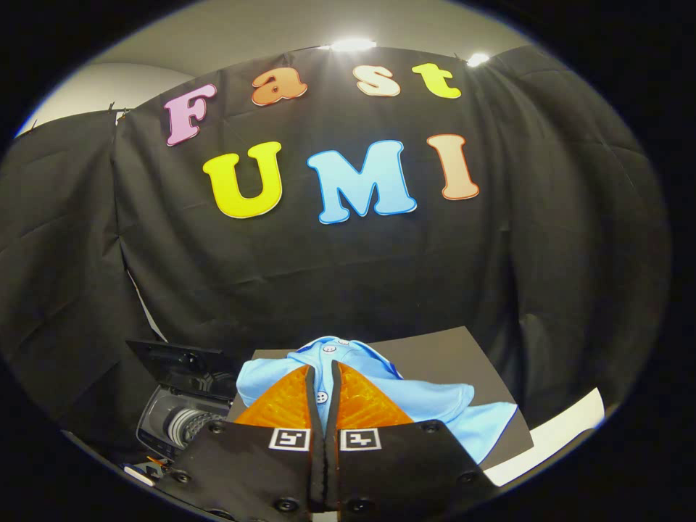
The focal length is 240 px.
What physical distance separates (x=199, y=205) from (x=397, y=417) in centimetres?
99.2

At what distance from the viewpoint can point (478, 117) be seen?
71.5cm

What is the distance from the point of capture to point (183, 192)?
0.751 meters

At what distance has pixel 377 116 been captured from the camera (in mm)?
723

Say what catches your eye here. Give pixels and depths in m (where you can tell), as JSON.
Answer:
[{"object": "dark mat", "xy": [446, 356], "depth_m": 0.329}, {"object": "light blue shirt", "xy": [423, 396]}]

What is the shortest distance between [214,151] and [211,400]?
993mm

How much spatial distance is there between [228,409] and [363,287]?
2.243 feet

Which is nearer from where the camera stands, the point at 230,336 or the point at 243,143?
the point at 243,143

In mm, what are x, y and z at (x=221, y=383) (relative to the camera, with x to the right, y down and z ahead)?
(-288, 325, 421)

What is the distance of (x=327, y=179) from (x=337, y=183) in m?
0.040

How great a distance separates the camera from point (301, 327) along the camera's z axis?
3.093ft

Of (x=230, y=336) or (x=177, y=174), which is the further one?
(x=230, y=336)

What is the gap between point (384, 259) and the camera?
2.916 feet

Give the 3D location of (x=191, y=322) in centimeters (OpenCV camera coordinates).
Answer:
(-68.5, 30.8, 84.4)

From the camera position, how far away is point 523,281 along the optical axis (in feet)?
2.576

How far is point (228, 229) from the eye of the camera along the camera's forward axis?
84.3 cm

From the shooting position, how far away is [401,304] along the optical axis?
3.092ft
